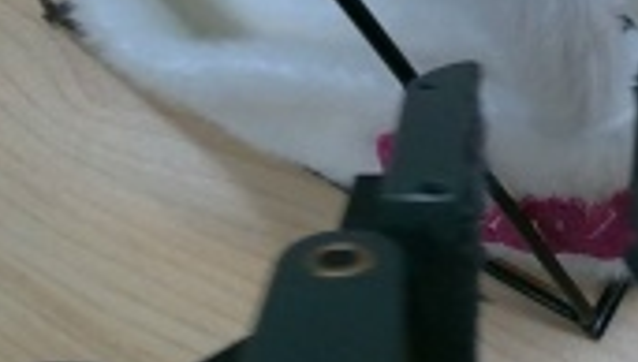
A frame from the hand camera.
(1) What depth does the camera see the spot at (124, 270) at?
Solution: 22.5 cm
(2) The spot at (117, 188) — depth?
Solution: 23.6 cm
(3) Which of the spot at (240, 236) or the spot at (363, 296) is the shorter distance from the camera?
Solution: The spot at (363, 296)
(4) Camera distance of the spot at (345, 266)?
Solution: 7.1 cm
